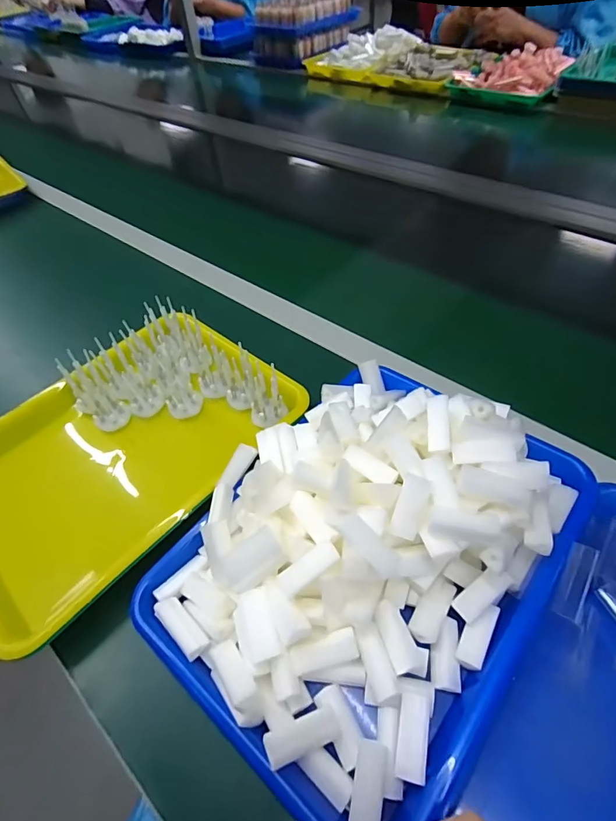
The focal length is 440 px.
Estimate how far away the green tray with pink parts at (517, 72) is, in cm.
104.9
